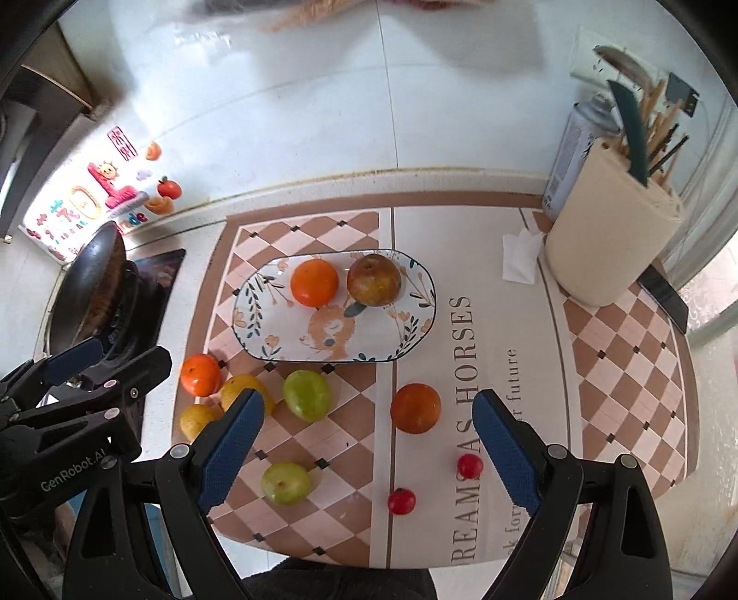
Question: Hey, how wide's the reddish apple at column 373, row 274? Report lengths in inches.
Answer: About 2.6 inches across.

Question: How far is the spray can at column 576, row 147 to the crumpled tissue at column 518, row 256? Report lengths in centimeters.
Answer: roughly 19.4 centimeters

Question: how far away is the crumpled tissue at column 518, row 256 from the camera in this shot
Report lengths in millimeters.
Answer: It's roughly 355 millimeters from the lens.

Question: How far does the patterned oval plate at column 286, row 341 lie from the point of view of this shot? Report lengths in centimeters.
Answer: It's about 36.8 centimeters away.

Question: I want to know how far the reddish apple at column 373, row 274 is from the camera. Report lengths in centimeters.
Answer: I'd say 32.8 centimeters.

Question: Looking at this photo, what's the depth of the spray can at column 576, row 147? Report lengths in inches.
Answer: Roughly 10.5 inches.

